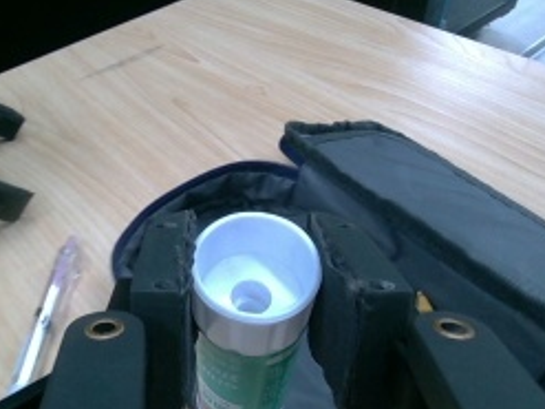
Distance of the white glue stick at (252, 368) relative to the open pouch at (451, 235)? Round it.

6 inches.

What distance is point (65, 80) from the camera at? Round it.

17 inches.

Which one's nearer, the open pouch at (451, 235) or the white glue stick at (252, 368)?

The white glue stick.

